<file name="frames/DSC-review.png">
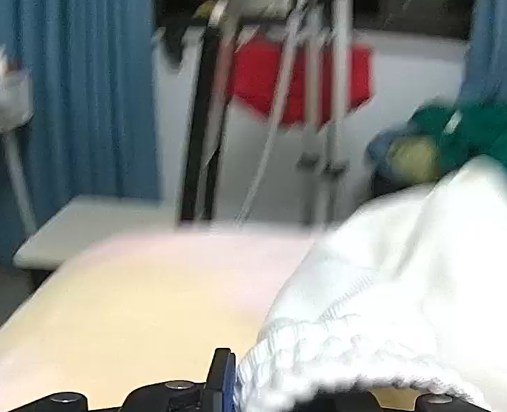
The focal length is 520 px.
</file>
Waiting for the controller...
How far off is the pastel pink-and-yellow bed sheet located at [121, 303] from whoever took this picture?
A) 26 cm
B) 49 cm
B
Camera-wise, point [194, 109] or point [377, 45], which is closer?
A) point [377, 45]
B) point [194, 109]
B
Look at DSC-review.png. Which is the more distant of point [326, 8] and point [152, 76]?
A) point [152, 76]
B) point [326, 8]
A
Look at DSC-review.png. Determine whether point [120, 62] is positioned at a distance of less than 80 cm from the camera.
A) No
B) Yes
A
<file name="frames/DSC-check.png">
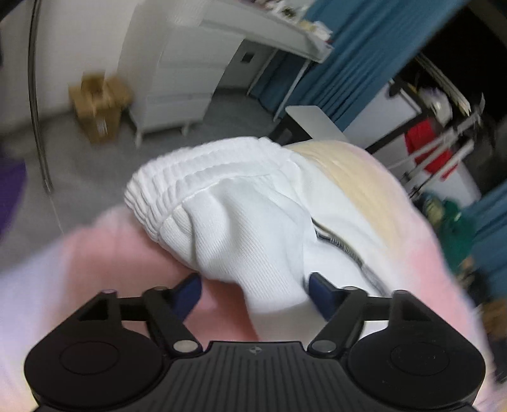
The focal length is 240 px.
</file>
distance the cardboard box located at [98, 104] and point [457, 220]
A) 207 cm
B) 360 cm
A
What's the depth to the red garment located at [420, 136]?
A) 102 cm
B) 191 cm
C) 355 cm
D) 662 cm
A
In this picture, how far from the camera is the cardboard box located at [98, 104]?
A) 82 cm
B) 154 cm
A
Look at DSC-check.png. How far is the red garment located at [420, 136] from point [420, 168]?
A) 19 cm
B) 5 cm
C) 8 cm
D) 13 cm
A
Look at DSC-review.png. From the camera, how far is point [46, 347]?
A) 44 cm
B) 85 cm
A
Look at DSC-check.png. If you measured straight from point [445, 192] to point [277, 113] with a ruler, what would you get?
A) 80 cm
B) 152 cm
B
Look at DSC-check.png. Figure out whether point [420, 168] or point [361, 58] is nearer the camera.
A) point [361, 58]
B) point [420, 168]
B
